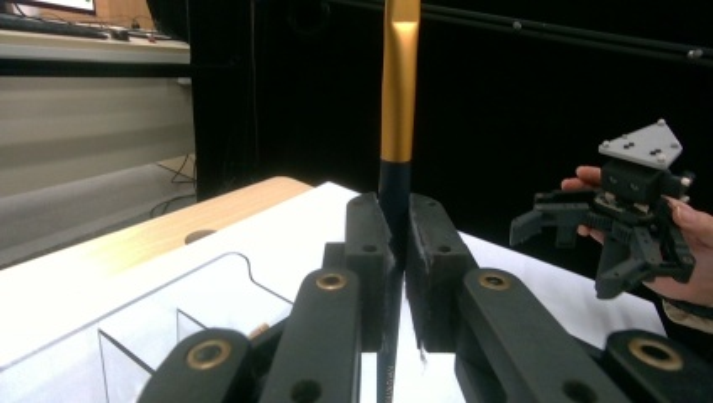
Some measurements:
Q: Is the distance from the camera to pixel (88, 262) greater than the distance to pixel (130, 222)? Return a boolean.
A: false
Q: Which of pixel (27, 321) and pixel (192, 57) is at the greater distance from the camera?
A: pixel (192, 57)
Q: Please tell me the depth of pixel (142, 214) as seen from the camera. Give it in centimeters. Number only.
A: 165
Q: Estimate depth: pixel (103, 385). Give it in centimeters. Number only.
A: 17
